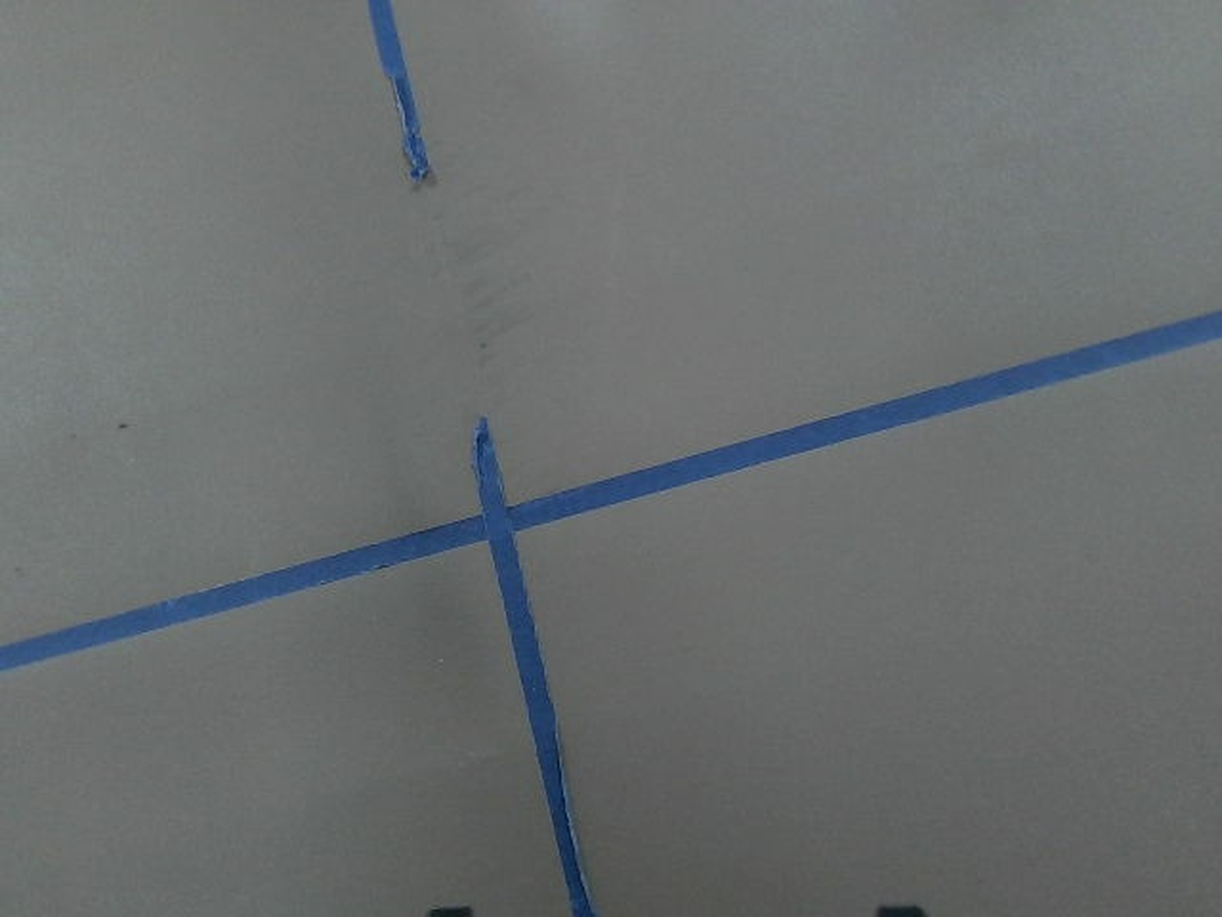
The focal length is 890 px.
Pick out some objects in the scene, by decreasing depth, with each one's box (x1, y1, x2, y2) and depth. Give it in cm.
1. blue tape strip: [369, 0, 432, 183]; 38.6 cm
2. blue tape strip: [0, 518, 485, 671]; 34.5 cm
3. blue tape strip: [474, 418, 596, 917]; 34.3 cm
4. blue tape strip: [510, 311, 1222, 531]; 32.7 cm

